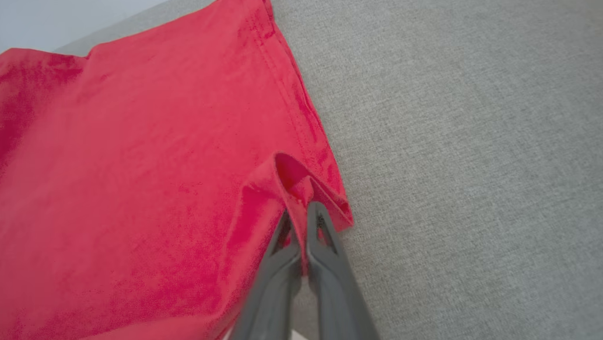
Q: Between pixel 411,285 and the garment at pixel 116,176, which is nearer the lens?
A: It's pixel 411,285.
Q: If I'm looking through this camera, how far away is pixel 501,302?
A: Maybe 12.4 cm.
Q: Of pixel 585,90 and pixel 433,2, which has the smaller depth?
A: It looks like pixel 585,90 is nearer.
